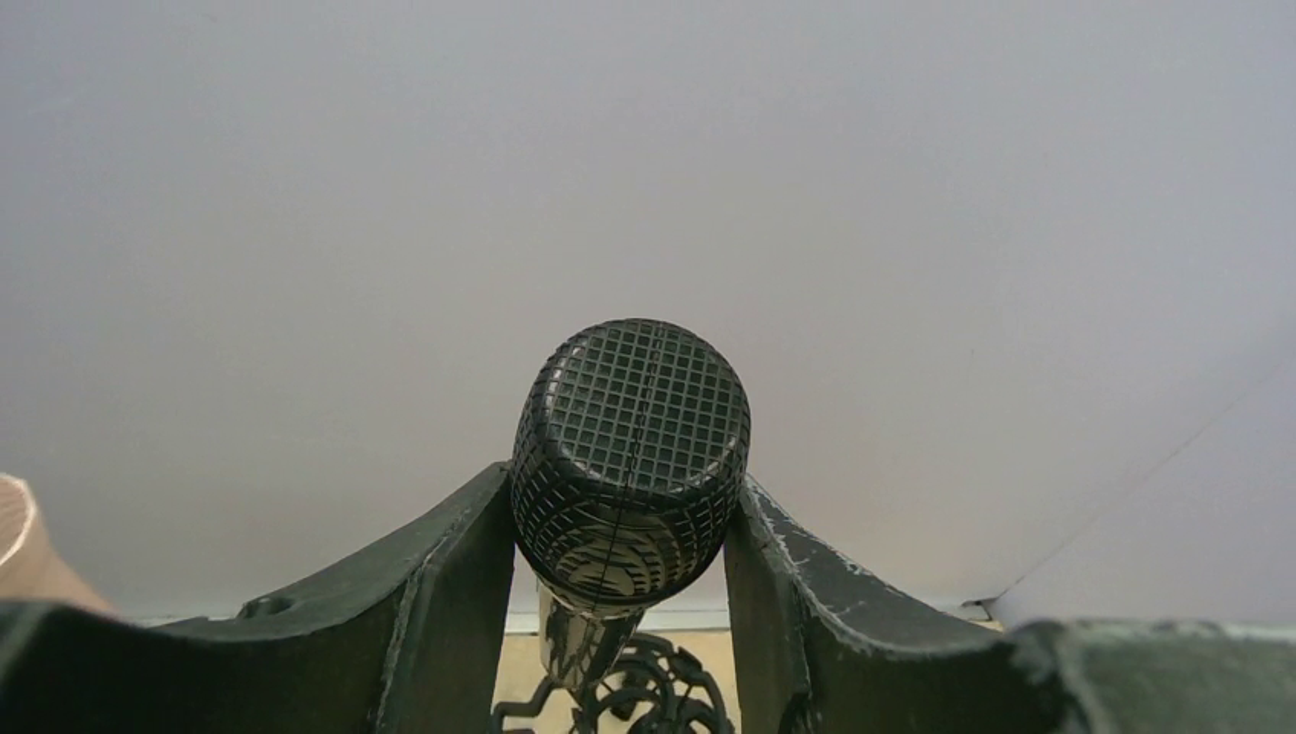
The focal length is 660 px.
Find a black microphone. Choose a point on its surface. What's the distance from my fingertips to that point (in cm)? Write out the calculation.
Where the fingertips would meet: pixel (622, 480), depth ≈ 14.8 cm
Black microphone: pixel (627, 470), depth ≈ 9.9 cm
Forward = object depth - fingertip depth = 9.9 - 14.8 = -4.9 cm
Right of the fingertips ≈ 0.3 cm
Down from the fingertips ≈ -1.0 cm
Distance = √(forward² + right² + down²) = √((-4.9)² + 0.3² + (-1.0)²) = 5.0 cm
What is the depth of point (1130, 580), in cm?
82.0
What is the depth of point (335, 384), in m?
0.465
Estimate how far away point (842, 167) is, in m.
0.419
